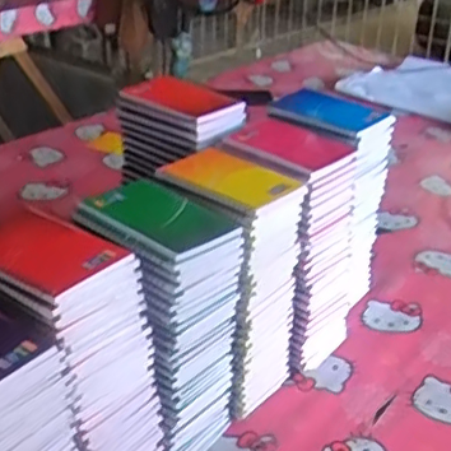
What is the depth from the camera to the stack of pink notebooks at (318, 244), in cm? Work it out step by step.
Edges: (253, 122), (326, 359)
True size across the view ≈ 29.5 cm
Size in the image = √((326 - 253)² + (359 - 122)²) = 248 px
Focal length ≈ 720 px
Distance = focal length × true size / size in the image = 720 × 29.5 / 248 = 85.6 cm
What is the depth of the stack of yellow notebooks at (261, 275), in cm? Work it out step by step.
Edges: (200, 151), (277, 390)
True size across the view ≈ 27.6 cm
Size in the image = √((277 - 200)² + (390 - 151)²) = 251 px
Distance = focal length × true size / size in the image = 720 × 27.6 / 251 = 79.2 cm
